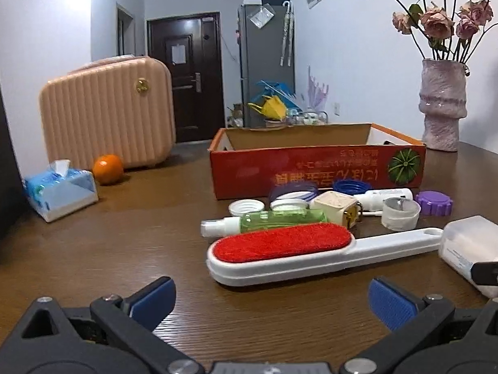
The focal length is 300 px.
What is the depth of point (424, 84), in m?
0.672
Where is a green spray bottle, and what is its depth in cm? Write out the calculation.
Position in the image: (270, 219)
Endpoints: (201, 230), (323, 212)
Span in pixels = √((323 − 201)² + (230 − 212)²) = 123 px
Real span ≈ 12.7 cm
Depth = focal length × real span / span in pixels = 300 × 12.7 / 123 = 31.0 cm
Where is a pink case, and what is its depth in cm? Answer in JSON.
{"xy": [108, 116], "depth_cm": 53.7}
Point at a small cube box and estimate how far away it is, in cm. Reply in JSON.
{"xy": [336, 207], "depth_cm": 31.2}
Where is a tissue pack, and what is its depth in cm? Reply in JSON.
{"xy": [61, 193], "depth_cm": 38.1}
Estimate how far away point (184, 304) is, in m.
0.225
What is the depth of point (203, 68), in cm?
432.7
